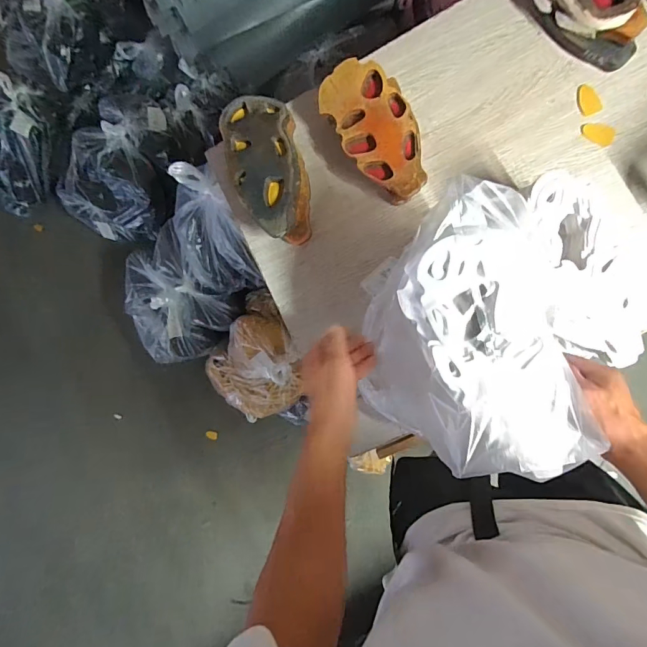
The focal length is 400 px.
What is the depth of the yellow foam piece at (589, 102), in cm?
60.1
